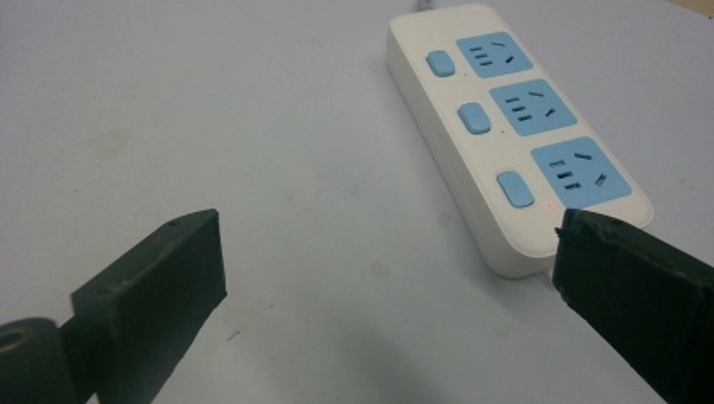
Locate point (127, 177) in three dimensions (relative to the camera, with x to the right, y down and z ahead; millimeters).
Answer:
(-123, -13, 195)

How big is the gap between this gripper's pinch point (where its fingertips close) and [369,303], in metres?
0.064

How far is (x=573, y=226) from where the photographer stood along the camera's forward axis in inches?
3.35

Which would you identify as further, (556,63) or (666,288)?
(556,63)

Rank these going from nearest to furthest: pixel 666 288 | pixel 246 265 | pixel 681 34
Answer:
pixel 666 288 → pixel 246 265 → pixel 681 34

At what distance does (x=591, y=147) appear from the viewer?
6.78 inches

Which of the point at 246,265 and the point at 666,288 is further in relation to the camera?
the point at 246,265

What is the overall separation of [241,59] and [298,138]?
0.082 m

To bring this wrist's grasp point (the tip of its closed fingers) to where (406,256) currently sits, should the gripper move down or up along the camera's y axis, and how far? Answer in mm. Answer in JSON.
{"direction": "down", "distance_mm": 20}

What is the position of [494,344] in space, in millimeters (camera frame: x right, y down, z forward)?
(58, 61, 155)

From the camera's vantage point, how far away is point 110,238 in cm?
17.7

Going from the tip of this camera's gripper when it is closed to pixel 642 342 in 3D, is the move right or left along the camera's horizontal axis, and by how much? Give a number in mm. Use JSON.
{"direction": "right", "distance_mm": 47}

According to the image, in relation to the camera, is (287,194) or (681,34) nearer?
(287,194)

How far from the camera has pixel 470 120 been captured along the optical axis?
0.177 metres

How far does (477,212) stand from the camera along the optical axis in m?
0.167

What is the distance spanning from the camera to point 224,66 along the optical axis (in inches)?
9.50

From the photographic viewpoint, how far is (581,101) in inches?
9.02

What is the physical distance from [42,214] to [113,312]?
0.173 meters

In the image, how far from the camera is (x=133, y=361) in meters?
0.062

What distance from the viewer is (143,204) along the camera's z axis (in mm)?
187

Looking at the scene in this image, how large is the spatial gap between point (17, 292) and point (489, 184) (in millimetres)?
216

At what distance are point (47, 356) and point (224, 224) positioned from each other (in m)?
0.134

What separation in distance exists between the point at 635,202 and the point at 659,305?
113mm

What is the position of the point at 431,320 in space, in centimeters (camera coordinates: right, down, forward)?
(3.3, 5.2, 15.9)

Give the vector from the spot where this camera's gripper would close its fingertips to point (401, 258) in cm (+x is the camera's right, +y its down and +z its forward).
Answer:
(1.3, 2.0, 6.2)

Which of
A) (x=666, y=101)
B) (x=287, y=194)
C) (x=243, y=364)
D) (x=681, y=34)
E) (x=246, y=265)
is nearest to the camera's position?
(x=243, y=364)

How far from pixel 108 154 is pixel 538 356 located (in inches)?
9.40
